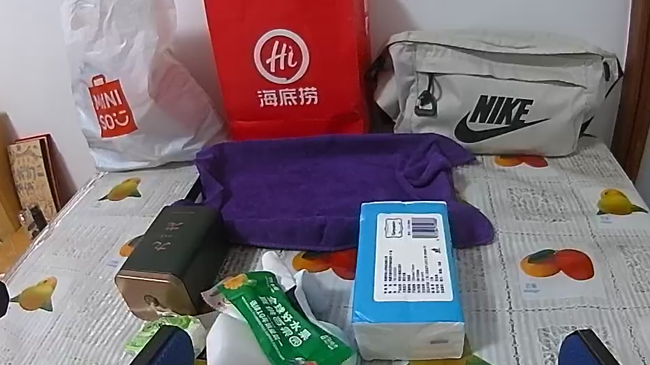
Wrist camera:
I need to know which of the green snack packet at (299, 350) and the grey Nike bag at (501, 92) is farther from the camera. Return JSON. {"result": "grey Nike bag"}
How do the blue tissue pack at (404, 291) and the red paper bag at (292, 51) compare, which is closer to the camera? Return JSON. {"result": "blue tissue pack"}
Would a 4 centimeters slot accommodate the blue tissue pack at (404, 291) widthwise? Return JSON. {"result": false}
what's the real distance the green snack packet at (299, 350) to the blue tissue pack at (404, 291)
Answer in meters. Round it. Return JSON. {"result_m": 0.10}
